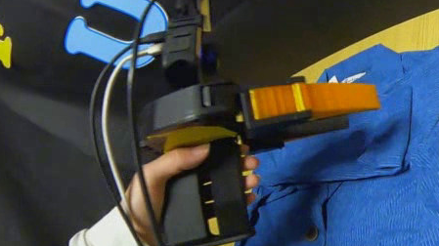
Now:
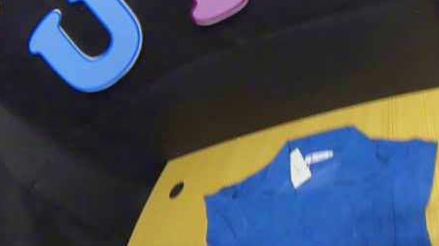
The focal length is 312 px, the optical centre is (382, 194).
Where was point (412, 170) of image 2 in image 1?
[430, 76]
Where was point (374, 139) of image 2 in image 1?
[402, 53]
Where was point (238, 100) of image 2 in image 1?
[276, 44]
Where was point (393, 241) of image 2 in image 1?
[407, 151]
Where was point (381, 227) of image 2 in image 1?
[397, 138]
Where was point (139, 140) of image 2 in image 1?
hidden
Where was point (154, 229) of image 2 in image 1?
hidden
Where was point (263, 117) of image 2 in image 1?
[306, 55]
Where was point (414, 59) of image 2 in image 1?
out of view
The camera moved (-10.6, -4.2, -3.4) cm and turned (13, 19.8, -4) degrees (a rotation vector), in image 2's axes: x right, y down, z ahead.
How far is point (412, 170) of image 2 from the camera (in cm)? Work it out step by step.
In image 1: (430, 76)
Lens distortion: too large to triangulate
Estimated depth ≈ 45.1 cm
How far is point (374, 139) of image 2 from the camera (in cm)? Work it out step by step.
In image 1: (402, 53)
Lens distortion: too large to triangulate
Estimated depth ≈ 53.8 cm
